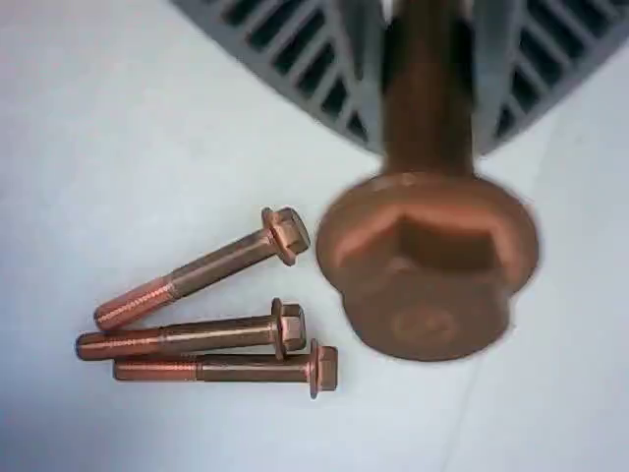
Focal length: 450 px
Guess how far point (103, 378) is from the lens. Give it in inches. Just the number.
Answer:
12
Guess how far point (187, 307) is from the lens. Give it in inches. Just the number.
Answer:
12
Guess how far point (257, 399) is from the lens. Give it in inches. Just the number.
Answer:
11
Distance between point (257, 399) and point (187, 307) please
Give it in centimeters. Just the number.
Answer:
8
